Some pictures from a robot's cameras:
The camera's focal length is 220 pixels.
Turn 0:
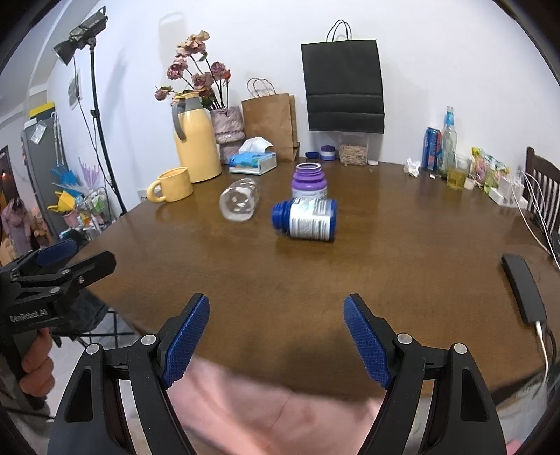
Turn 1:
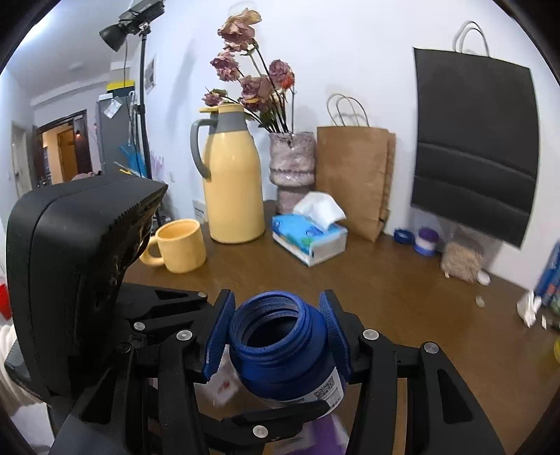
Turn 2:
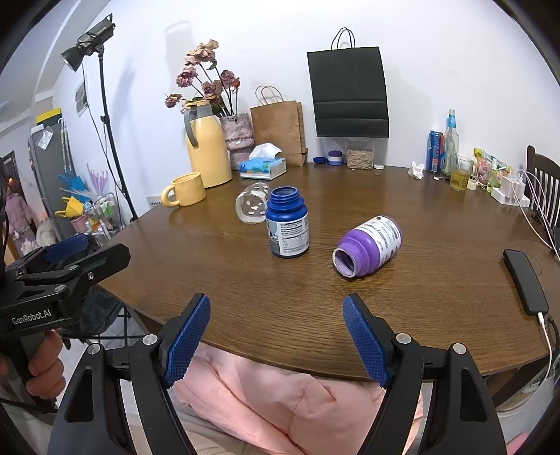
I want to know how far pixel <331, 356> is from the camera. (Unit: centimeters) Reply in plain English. It's about 18.7 cm away.
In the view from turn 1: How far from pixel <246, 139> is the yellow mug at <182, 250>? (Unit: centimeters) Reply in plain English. Approximately 26.0 cm.
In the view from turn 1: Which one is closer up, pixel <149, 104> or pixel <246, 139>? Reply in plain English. That's pixel <246, 139>.
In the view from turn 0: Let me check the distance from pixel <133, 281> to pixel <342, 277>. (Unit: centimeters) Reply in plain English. Straight line: 32.3 cm.
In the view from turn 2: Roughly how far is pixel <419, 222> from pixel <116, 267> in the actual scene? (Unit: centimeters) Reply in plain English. approx 47.6 cm
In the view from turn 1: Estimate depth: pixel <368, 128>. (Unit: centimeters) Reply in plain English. About 40.7 cm from the camera.
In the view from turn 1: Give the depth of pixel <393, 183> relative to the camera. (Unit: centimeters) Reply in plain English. Around 46.0 cm.
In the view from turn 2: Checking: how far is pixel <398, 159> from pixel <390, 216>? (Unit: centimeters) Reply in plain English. Roughly 46.9 cm in a straight line.
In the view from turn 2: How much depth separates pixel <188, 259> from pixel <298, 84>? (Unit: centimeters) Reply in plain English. Pixel <298, 84> sits 32.1 cm further back.
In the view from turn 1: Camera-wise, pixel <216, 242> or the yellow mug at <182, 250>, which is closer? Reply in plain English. The yellow mug at <182, 250> sits closer.
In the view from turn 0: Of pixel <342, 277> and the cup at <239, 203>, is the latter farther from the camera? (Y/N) Y
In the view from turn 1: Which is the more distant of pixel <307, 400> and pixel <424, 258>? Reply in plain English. That's pixel <424, 258>.
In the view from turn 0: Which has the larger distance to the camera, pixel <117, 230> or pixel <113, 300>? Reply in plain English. Pixel <117, 230> is more distant.
